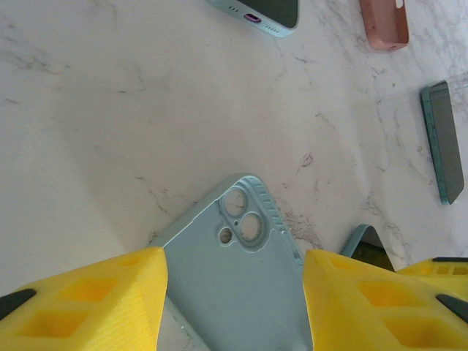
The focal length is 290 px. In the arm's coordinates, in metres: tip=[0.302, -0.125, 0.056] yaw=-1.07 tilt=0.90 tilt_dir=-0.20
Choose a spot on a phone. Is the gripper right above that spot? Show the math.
Phone: pixel (436, 102)
Going straight down, the gripper lands at: (174, 248)
Offset right in the picture ≈ 0.322 m
Offset up in the picture ≈ 0.144 m
Picture right, in the arm's axes = (cos(yaw), sin(yaw)) = (cos(-1.07), sin(-1.07)) = (0.480, -0.877)
Picture up, in the arm's axes = (-sin(yaw), cos(yaw)) = (0.877, 0.480)
Move = offset right * picture right + offset up * picture up = 0.322 * (0.480, -0.877) + 0.144 * (0.877, 0.480) = (0.281, -0.213) m
Target = tip + move = (0.302, -0.125) + (0.281, -0.213) = (0.583, -0.338) m
Distance to move = sqrt(0.281^2 + (-0.213)^2) = 0.353 m
Lined up (within 0.02 m)? 0.353 >= 0.02, so no
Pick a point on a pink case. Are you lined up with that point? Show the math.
Pink case: pixel (385, 23)
Going straight down, the gripper lands at: (174, 248)
Offset right in the picture ≈ 0.220 m
Offset up in the picture ≈ 0.204 m
Picture right, in the arm's axes = (cos(yaw), sin(yaw)) = (cos(-1.07), sin(-1.07)) = (0.480, -0.877)
Picture up, in the arm's axes = (-sin(yaw), cos(yaw)) = (0.877, 0.480)
Move = offset right * picture right + offset up * picture up = 0.220 * (0.480, -0.877) + 0.204 * (0.877, 0.480) = (0.285, -0.095) m
Target = tip + move = (0.302, -0.125) + (0.285, -0.095) = (0.587, -0.220) m
Distance to move = sqrt(0.285^2 + (-0.095)^2) = 0.300 m
Lined up (within 0.02 m)? 0.300 >= 0.02, so no
